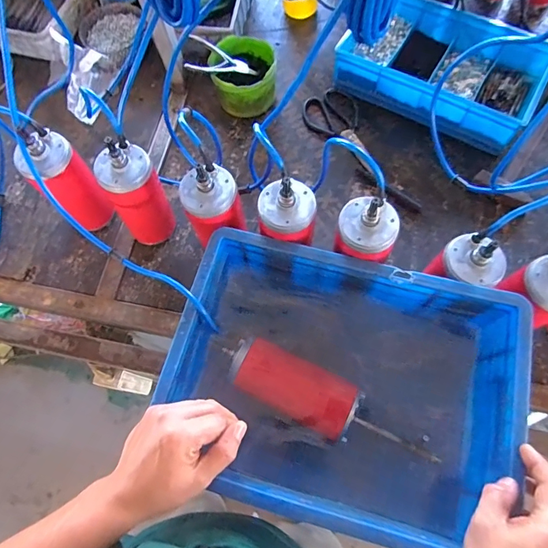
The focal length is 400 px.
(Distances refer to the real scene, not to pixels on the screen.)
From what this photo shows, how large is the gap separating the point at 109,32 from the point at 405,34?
582 millimetres

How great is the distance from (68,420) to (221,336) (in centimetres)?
106.8

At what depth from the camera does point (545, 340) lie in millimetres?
597

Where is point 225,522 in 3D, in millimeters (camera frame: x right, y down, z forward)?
(-55, 278, 444)

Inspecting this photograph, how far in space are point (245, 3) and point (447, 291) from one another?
0.735m

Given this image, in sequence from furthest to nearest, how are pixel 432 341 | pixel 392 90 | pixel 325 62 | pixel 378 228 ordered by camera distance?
pixel 325 62 > pixel 392 90 > pixel 432 341 > pixel 378 228

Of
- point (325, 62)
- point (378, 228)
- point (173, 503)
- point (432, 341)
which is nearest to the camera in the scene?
point (173, 503)

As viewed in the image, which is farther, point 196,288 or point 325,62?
point 325,62

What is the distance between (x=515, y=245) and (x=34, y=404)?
4.881 ft

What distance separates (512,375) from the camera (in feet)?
1.469

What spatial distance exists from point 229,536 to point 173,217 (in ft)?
1.493

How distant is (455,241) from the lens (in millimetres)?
506

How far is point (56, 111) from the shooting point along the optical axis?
0.778 m

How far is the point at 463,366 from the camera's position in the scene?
537mm

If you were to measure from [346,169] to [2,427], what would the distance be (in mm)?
1407

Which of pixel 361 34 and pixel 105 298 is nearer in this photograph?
pixel 361 34

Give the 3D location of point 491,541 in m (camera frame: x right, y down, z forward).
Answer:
(0.193, 0.237, 0.352)

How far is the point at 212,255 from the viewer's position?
50.4 centimetres

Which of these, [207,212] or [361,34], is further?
[207,212]

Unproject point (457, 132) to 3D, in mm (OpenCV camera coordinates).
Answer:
(318, -246, 687)

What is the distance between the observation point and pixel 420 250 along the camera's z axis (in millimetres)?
648

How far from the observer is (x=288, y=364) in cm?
53.3

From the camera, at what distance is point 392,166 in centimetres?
70.0
